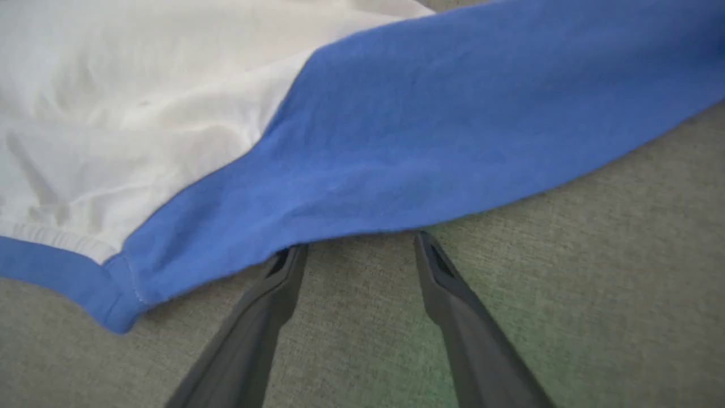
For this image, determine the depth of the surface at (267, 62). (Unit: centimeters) Around 11.6 cm.
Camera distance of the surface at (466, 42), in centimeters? 10.8 cm.
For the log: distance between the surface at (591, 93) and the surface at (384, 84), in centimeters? approx 8.7 cm
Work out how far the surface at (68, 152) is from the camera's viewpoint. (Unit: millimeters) About 123 mm.
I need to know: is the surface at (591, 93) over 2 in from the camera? yes
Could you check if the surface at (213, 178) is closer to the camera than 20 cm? yes
